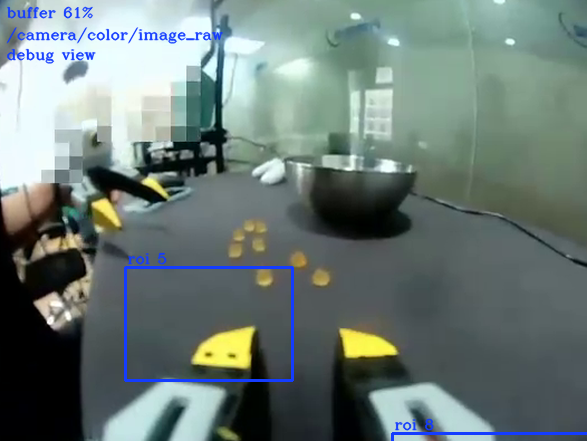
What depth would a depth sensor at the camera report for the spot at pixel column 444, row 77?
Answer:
41.5 cm.
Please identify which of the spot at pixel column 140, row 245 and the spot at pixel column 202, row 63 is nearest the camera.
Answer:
The spot at pixel column 140, row 245.
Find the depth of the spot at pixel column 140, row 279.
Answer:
19.3 cm.
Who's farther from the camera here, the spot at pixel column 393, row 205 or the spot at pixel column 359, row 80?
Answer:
The spot at pixel column 359, row 80.
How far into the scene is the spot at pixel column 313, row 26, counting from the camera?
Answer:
70.5 cm.
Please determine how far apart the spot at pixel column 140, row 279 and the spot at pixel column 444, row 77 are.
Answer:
71.1 cm.
